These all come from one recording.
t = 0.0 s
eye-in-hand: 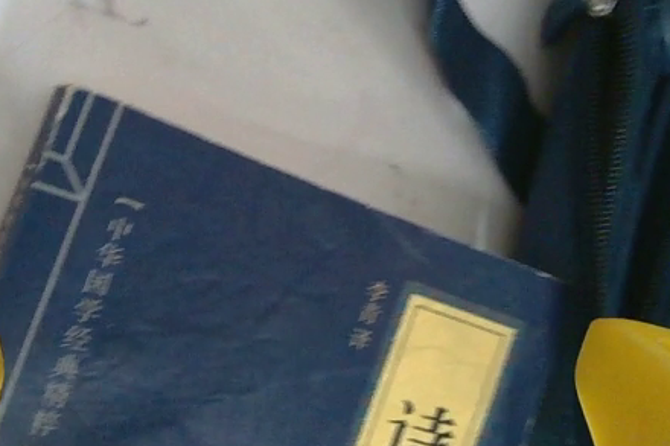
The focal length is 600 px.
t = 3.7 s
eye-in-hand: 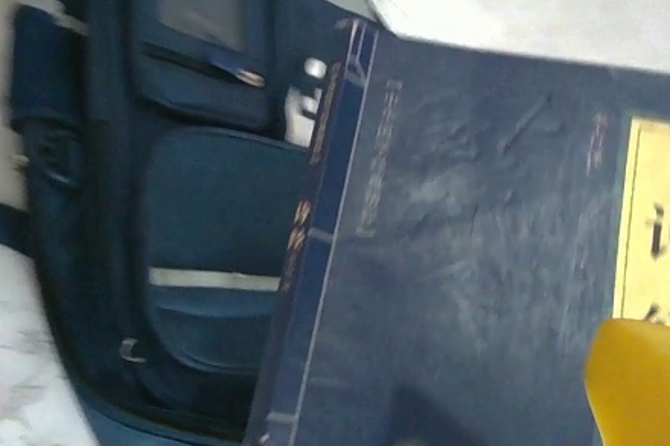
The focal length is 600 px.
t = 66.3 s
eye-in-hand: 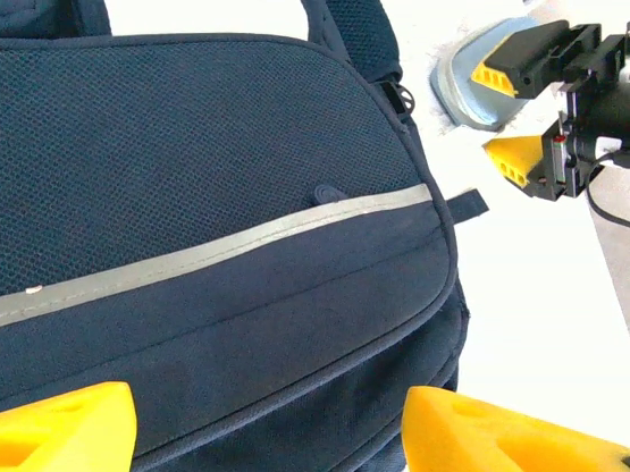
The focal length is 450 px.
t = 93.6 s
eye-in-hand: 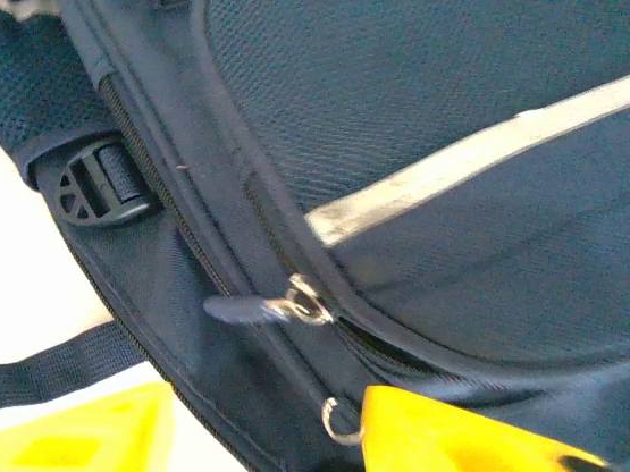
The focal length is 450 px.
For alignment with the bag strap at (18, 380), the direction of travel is left.
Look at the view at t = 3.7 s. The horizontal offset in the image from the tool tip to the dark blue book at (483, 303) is 54 mm right.
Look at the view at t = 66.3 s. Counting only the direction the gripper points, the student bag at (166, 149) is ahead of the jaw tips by 110 mm.
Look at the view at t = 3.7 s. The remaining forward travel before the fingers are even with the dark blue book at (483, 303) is 58 mm.
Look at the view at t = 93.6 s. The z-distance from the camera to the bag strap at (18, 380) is 194 mm.
